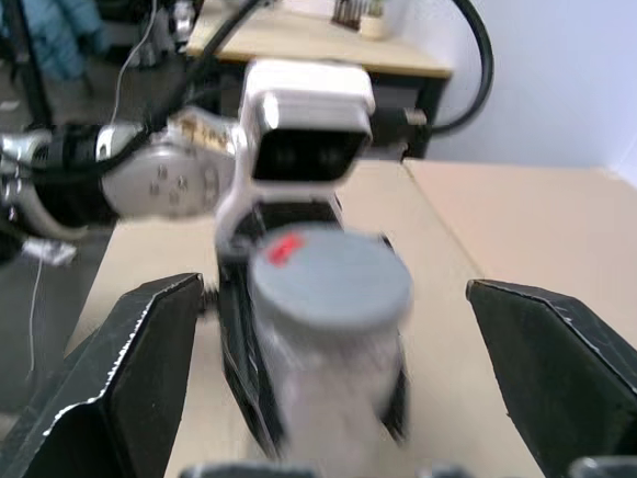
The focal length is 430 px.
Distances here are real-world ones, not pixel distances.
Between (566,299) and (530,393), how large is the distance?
0.018 meters

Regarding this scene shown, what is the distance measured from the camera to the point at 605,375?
6.3cm

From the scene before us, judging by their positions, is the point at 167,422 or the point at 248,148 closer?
the point at 167,422

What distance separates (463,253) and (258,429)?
1.326ft

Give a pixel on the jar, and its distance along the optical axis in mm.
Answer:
(326, 359), 108 mm

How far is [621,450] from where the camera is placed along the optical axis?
6.1 centimetres

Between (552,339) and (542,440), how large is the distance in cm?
1.8

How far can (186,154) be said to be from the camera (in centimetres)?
23.6

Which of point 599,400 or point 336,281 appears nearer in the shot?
point 599,400

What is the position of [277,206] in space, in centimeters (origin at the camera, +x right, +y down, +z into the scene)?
(-1.7, -1.3, 18.1)

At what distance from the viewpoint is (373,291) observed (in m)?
0.114

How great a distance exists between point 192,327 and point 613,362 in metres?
0.076

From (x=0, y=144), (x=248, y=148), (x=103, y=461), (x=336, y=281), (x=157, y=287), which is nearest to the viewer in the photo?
(x=103, y=461)

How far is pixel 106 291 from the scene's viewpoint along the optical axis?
364 mm

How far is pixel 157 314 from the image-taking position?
2.87 inches

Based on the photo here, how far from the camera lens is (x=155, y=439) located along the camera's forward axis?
69 mm

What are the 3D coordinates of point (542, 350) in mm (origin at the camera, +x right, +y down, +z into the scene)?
(39, 20, 77)

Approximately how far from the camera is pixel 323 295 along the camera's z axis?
11.0 centimetres
